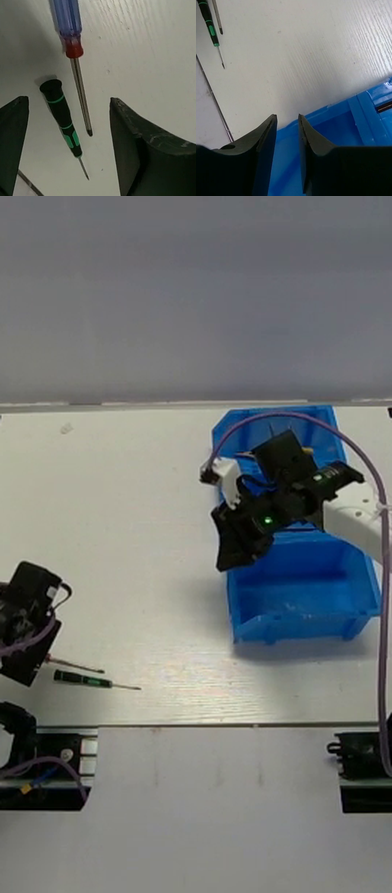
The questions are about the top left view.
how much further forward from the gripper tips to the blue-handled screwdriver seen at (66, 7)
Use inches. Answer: Close to 2.6 inches.
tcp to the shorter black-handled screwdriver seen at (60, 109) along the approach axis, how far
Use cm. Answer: Still 2.8 centimetres.
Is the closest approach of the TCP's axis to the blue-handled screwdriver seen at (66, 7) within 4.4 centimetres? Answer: Yes.
